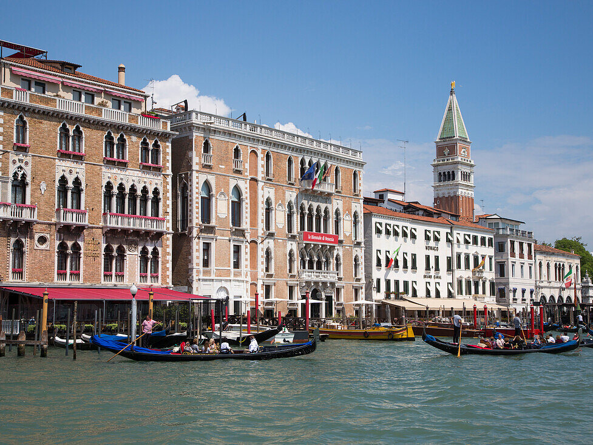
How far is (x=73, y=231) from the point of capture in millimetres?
34074

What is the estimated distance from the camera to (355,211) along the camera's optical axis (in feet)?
164

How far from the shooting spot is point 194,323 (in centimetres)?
3496

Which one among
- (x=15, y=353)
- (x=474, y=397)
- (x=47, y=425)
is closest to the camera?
(x=47, y=425)

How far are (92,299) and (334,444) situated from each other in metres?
19.1

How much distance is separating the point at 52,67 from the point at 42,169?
539 cm

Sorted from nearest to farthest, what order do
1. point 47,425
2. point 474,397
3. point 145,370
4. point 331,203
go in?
point 47,425
point 474,397
point 145,370
point 331,203

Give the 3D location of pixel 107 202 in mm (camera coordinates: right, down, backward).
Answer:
(-8690, -919, -35725)

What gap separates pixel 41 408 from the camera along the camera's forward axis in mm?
16868

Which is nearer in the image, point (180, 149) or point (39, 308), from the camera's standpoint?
point (39, 308)

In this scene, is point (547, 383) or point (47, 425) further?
point (547, 383)

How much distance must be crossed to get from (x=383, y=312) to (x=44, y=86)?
89.5 ft

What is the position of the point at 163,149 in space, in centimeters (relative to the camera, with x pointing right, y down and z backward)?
(-650, -359, -3806)

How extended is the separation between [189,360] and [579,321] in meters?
27.4

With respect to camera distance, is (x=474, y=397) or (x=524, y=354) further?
(x=524, y=354)

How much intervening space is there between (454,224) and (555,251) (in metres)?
19.0

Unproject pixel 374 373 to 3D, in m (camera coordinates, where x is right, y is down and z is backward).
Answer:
(2.52, 4.88, -25.18)

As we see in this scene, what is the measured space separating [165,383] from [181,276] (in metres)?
18.7

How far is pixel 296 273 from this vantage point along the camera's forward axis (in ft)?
148

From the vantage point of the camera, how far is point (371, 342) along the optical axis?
1539 inches

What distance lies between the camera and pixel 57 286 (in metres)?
32.9

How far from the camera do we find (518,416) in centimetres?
1757

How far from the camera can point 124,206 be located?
119 feet
